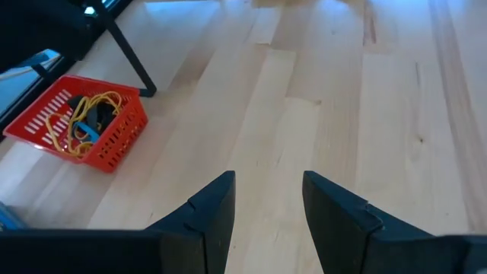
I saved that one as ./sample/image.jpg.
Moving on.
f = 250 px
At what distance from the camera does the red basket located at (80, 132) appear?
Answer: Around 33.4 centimeters.
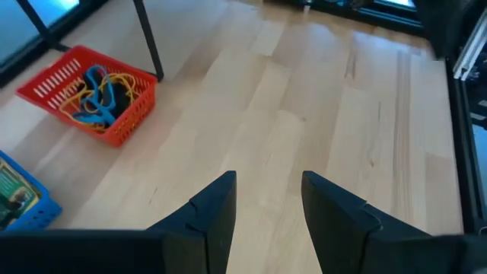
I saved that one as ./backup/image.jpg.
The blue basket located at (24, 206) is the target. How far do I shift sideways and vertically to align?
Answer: 25.2 centimeters left, 10.4 centimeters down.
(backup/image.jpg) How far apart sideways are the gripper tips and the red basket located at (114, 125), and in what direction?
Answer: 17.6 centimeters left.
